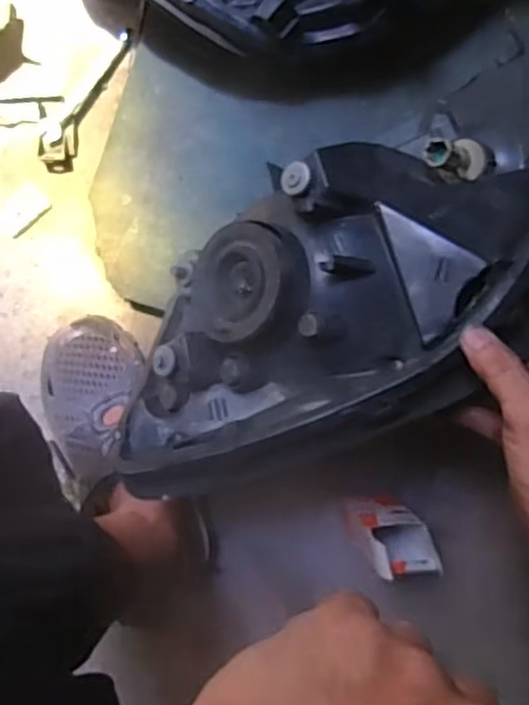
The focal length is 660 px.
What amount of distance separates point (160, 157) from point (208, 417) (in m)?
0.283

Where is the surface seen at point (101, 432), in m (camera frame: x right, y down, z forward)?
(-0.153, 0.072, 0.615)

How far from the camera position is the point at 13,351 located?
0.654 meters

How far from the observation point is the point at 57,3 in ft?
2.138

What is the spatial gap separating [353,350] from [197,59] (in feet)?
1.149

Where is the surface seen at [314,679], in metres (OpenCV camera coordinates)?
(0.012, 0.090, 0.203)

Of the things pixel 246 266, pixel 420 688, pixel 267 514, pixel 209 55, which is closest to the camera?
pixel 420 688

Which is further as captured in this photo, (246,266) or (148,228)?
(148,228)

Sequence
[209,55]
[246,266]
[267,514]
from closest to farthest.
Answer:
[246,266]
[209,55]
[267,514]

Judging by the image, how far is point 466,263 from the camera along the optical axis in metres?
0.436

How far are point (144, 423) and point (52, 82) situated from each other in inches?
15.81

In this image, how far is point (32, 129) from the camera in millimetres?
651

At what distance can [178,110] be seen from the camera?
62.3 cm

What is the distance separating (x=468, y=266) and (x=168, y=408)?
0.749 feet

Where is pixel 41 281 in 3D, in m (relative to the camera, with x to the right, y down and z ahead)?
(-0.232, -0.074, 0.658)

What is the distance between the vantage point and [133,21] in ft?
2.152

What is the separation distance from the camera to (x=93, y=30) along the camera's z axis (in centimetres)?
65.7

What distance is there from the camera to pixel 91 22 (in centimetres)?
65.6

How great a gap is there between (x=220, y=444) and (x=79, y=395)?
0.222 m

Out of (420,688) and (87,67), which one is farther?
(87,67)

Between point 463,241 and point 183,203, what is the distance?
0.945 ft

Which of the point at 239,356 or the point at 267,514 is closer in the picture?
the point at 239,356

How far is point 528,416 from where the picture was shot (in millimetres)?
404
